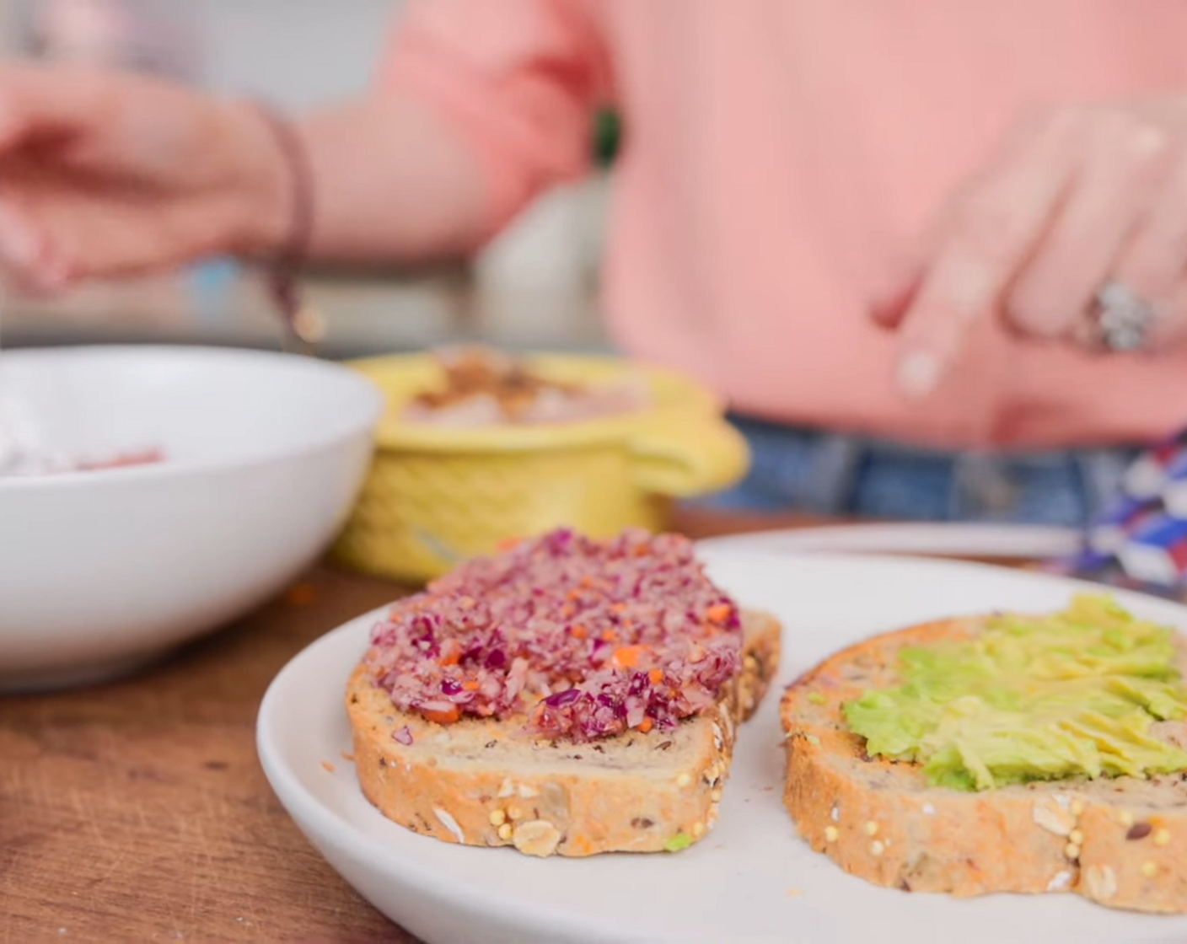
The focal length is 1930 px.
If I'm looking through this camera, how far away is the beaded bracelet? Use a full sentence. Answer: The beaded bracelet lies at roughly 76.3 centimeters from the camera.
Looking at this photo, is the yellow ceramic pot farther from the camera than the shredded red cabbage at <566, 636>? Answer: Yes
The silver ring and the surface at <560, 801>: which one is nearer to the camera? Use a full sentence. Answer: Comparing the silver ring with the surface at <560, 801>, the nearer to the camera is the surface at <560, 801>.
Need depth of the surface at <545, 92> from the camera. Use a full sentence. Answer: The distance between the lens and the surface at <545, 92> is 85.6 centimeters.
What's the straight distance from the yellow ceramic pot at <529, 469> over to the shredded red cabbage at <566, 636>? Use a full sentence. Answer: The distance from the yellow ceramic pot at <529, 469> to the shredded red cabbage at <566, 636> is 13.6 centimeters.
camera to the surface at <834, 151> longer than camera to the surface at <989, 737>? Answer: Yes
need distance the silver ring at <1122, 319> to the surface at <560, 801>
Use a full sentence. Answer: distance from the silver ring at <1122, 319> to the surface at <560, 801> is roughly 23.5 centimeters
